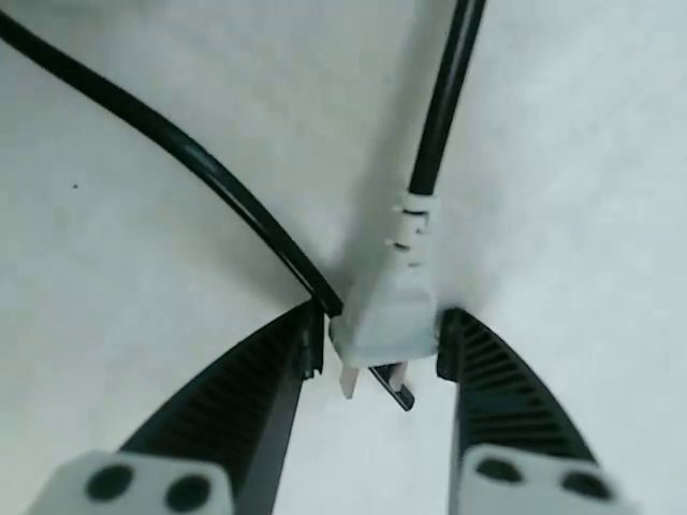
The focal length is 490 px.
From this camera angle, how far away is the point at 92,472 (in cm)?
7.4

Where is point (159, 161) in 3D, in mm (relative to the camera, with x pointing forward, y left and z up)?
(109, 40, 20)

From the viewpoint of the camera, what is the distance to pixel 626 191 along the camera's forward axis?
10.5cm

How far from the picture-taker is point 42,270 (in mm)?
125

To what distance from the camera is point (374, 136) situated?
0.103 meters

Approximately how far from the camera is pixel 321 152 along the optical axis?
105 mm

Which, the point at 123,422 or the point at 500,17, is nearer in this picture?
the point at 500,17

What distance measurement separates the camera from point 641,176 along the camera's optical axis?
0.104 meters

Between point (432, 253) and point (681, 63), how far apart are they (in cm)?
6.0

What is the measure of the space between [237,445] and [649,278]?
99 millimetres

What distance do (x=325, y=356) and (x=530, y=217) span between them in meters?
0.064

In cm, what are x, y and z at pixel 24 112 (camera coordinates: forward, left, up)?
(10.6, 6.8, 3.0)

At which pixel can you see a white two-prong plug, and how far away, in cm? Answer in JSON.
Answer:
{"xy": [385, 315], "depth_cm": 11.4}

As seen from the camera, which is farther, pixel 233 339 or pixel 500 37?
pixel 233 339

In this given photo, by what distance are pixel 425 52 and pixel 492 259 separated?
4.9 cm

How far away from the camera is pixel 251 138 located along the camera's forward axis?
4.13 inches

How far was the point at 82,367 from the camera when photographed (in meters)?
0.139
